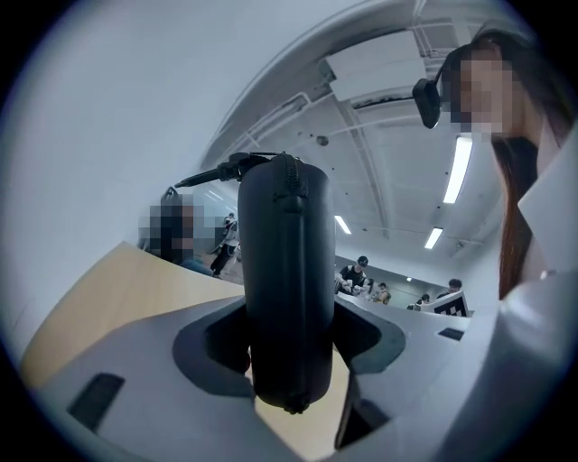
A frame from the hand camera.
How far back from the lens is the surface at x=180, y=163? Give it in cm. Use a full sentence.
Seen from the camera, the surface at x=180, y=163 lies at a depth of 103.9 cm.
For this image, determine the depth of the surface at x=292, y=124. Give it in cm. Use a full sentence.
The surface at x=292, y=124 lies at roughly 249.6 cm from the camera.
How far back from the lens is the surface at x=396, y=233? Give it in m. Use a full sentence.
The surface at x=396, y=233 lies at roughly 3.889 m from the camera.
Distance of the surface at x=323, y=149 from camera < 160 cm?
No.
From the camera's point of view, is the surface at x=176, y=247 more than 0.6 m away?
Yes.
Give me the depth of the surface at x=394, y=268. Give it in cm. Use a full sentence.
The camera is separated from the surface at x=394, y=268 by 422.8 cm.
